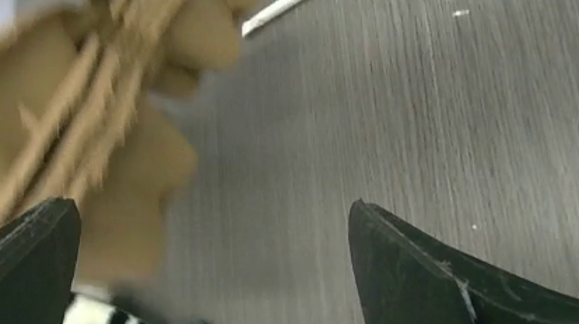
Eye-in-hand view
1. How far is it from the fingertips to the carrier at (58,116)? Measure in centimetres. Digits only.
7.2
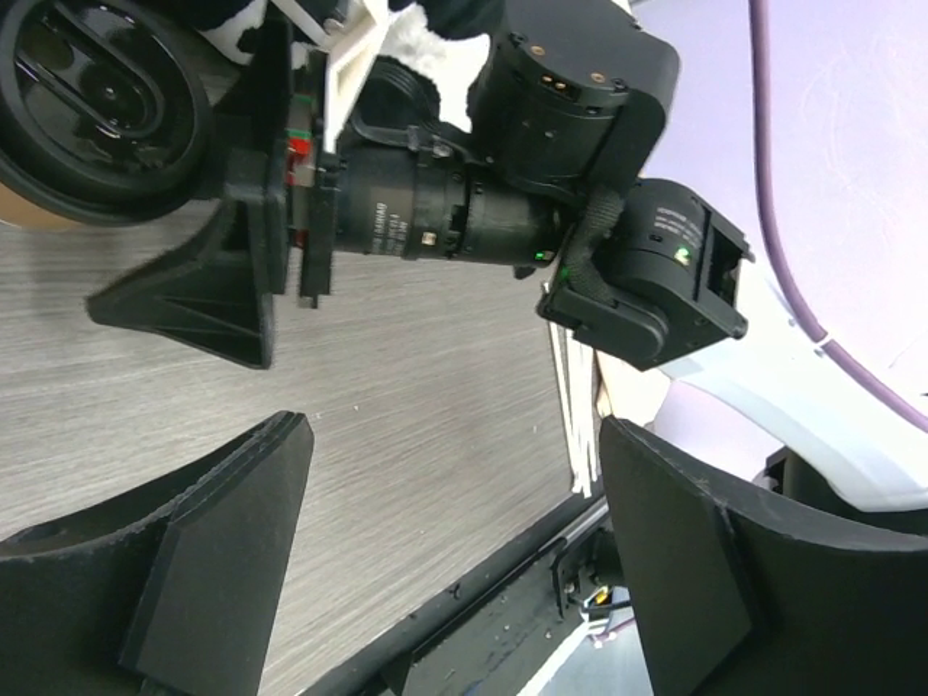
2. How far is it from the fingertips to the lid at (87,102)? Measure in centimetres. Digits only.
17.2
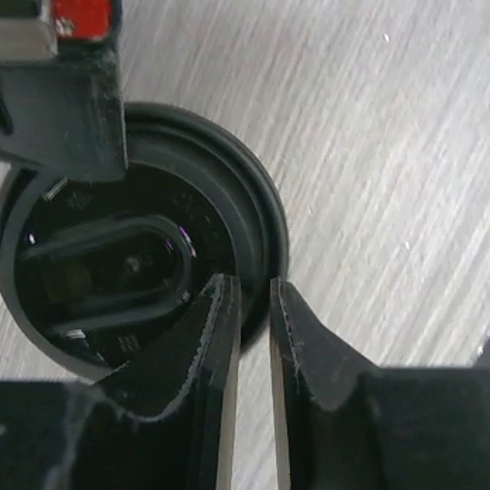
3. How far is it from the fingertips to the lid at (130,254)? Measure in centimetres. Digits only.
3.6
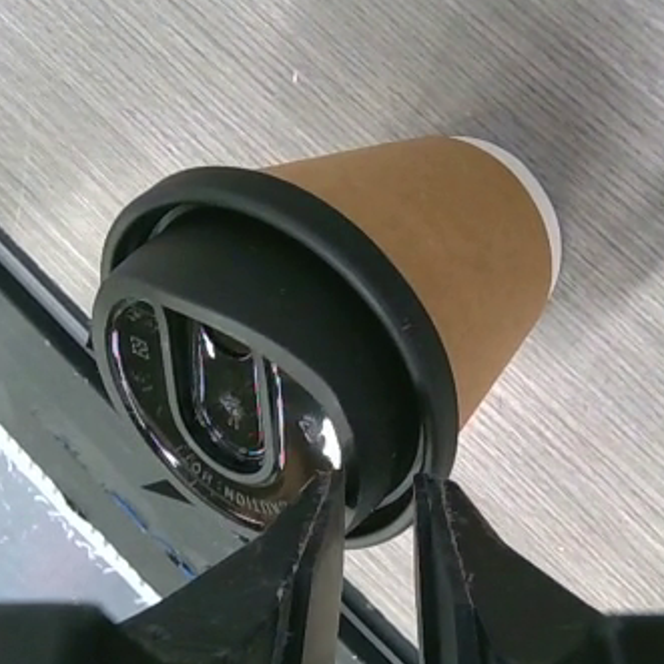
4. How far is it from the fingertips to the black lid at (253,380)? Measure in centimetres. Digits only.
3.3
